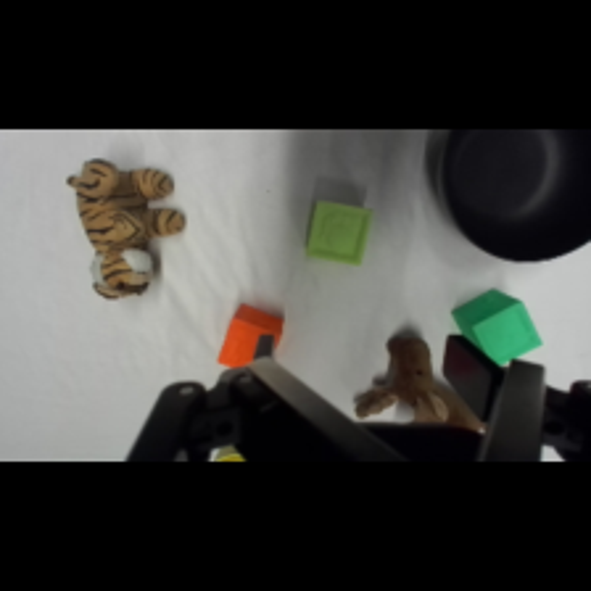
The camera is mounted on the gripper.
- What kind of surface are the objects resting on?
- They are resting on a white, slightly wrinkled surface that looks like cloth.
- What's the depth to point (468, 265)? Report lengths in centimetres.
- Approximately 36.5 cm.
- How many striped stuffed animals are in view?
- There is one striped stuffed animal.
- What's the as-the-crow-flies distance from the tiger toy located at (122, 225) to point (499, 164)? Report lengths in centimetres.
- Approximately 38.0 cm.
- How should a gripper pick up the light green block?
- It should close its fingers on two opposite sides of the block and lift it straight up.
